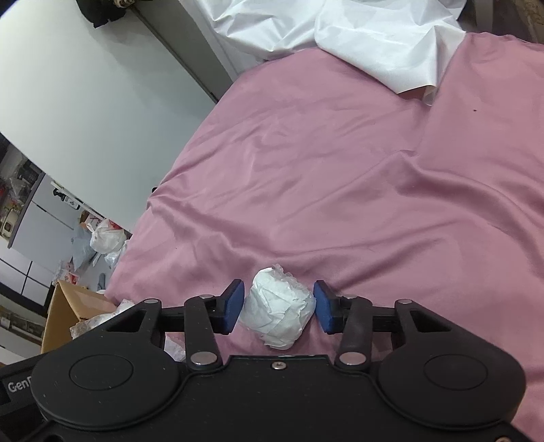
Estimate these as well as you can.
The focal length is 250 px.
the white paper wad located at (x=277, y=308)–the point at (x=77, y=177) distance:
127 cm
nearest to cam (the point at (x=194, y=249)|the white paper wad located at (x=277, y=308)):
the white paper wad located at (x=277, y=308)
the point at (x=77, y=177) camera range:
91 cm
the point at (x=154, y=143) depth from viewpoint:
119 cm
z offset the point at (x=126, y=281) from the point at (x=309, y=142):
6 cm
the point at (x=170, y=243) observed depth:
27 cm
